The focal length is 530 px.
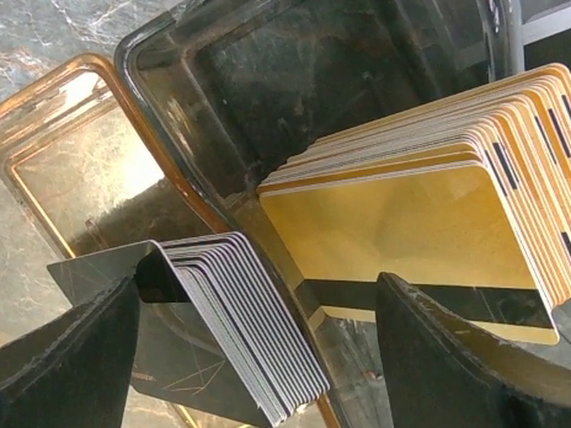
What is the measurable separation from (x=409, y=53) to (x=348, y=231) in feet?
0.227

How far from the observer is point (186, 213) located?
0.196 m

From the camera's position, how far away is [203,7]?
175 millimetres

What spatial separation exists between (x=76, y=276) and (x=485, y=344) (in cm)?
13.3

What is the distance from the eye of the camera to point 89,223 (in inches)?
7.73

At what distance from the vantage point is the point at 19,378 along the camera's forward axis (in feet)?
0.253

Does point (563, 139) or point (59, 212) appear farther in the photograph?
point (59, 212)

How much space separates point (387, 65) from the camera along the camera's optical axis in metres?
0.183

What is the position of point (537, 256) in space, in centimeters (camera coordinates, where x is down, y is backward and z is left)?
(1.0, -12.3, -5.7)

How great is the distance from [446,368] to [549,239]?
0.164 ft

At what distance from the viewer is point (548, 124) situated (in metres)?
0.121

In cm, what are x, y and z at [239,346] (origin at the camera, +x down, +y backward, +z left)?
(3.3, -13.2, 1.2)

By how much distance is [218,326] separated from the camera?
0.428 ft

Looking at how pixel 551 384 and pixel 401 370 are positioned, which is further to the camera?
pixel 401 370

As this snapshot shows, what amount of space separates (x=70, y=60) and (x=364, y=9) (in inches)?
3.95

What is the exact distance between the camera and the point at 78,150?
0.188m

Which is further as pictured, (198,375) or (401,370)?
(198,375)

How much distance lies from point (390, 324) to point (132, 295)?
0.065 metres

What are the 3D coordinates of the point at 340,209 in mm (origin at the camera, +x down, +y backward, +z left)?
(-1, -153, -15)

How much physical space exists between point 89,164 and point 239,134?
5.5 centimetres

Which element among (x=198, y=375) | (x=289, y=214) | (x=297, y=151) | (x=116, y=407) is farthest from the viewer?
(x=297, y=151)

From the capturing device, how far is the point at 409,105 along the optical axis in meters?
0.187

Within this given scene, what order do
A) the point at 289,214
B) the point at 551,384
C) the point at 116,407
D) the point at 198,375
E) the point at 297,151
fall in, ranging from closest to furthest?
the point at 551,384 → the point at 116,407 → the point at 198,375 → the point at 289,214 → the point at 297,151
